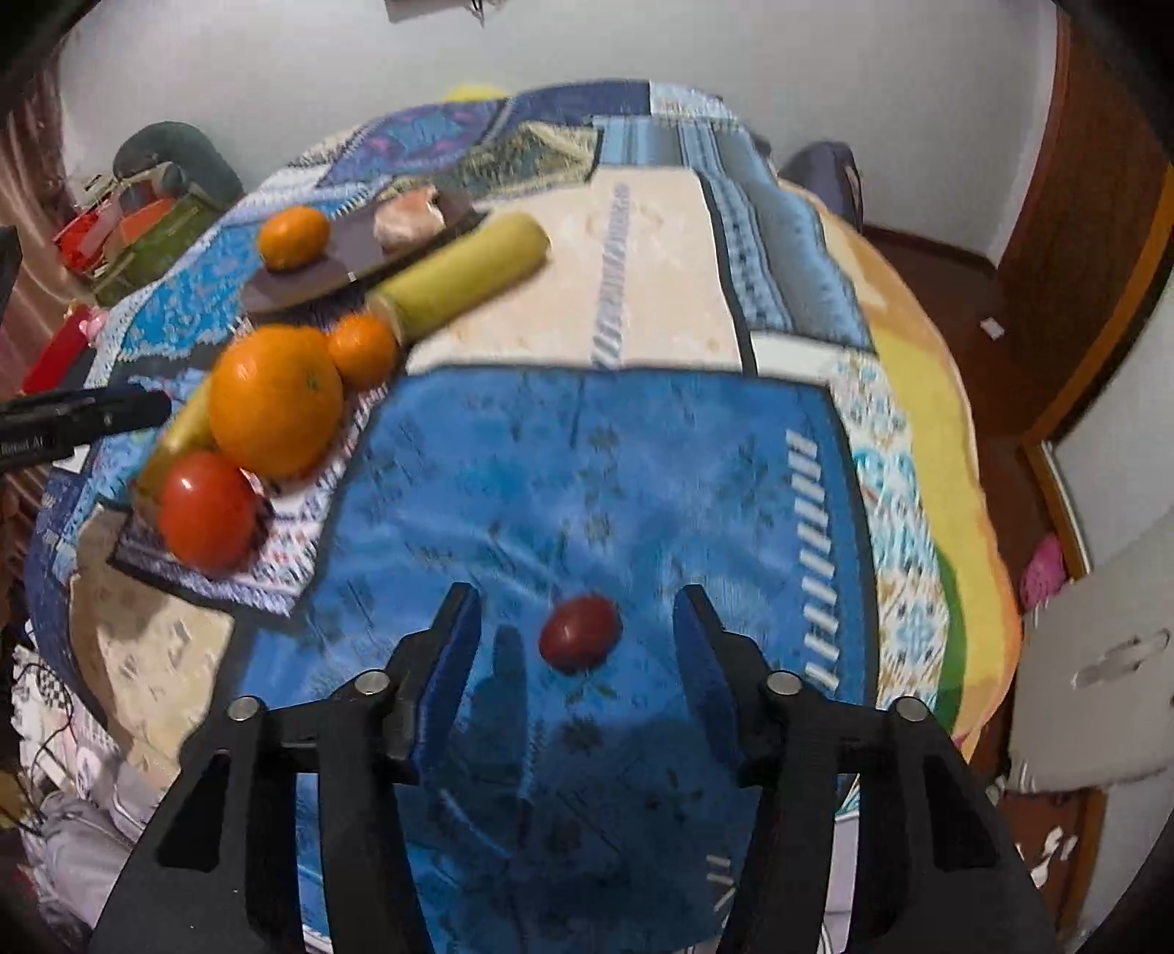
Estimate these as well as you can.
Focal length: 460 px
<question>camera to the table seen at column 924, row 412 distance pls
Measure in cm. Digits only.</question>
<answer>18.8</answer>
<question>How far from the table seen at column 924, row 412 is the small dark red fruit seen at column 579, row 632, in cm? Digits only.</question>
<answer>21.2</answer>
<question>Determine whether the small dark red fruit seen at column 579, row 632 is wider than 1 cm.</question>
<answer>Yes</answer>
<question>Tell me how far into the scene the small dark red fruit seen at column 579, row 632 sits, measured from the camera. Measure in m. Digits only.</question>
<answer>0.130</answer>
